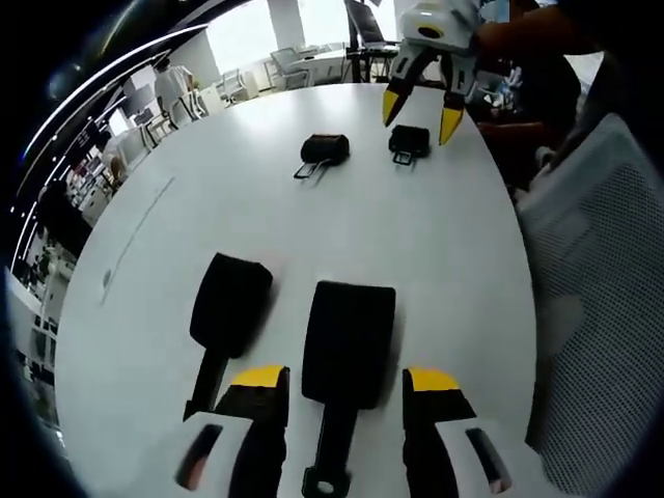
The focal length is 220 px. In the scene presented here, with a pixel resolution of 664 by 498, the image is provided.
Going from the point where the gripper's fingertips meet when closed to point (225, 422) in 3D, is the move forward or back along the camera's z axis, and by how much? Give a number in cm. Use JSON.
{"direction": "back", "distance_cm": 6.2}

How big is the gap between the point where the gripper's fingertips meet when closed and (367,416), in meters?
0.04

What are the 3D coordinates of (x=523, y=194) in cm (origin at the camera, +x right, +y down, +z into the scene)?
(21.2, -8.2, 18.5)

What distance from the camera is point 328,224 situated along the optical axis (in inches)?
7.71

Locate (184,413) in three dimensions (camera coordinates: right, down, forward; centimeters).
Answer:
(-13.9, 13.0, 12.1)

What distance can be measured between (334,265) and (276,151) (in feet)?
0.71

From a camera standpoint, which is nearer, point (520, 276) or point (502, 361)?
point (502, 361)

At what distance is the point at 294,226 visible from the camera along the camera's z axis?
0.20 m

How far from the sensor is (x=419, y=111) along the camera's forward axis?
31.0 centimetres

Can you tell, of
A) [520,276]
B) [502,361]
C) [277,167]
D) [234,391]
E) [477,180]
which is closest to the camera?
[234,391]

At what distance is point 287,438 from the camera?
113 mm

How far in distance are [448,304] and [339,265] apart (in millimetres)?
89

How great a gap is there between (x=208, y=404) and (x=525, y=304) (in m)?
0.27

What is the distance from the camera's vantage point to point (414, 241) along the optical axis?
176mm

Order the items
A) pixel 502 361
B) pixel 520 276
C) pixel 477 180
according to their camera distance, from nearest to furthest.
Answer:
pixel 502 361 → pixel 520 276 → pixel 477 180

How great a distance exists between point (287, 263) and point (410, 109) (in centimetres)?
35.7

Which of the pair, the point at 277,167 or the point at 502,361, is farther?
the point at 277,167

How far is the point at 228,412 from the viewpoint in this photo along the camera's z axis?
0.200ft

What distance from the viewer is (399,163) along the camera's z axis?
22.6 cm

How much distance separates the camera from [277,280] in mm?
174

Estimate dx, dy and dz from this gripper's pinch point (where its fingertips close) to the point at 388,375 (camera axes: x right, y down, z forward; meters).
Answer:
(0.026, 0.014, 0.014)

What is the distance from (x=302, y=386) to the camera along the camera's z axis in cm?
11.5

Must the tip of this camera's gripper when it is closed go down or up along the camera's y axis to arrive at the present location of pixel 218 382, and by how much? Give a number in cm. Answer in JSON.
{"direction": "down", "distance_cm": 3.3}

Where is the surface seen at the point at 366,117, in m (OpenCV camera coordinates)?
(0.040, -0.243, 0.306)

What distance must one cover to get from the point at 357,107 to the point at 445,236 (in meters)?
0.32

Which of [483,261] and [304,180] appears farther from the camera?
[304,180]

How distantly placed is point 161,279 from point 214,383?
0.15 metres
